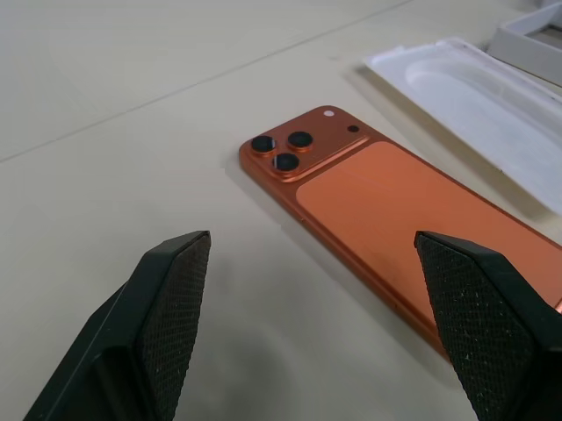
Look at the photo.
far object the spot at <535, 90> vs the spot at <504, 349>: The spot at <535, 90>
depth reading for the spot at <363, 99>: 23.1 centimetres
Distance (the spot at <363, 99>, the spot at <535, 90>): 11.7 centimetres
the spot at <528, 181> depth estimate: 17.6 centimetres
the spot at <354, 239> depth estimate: 14.4 centimetres
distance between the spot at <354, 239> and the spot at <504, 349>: 8.3 centimetres
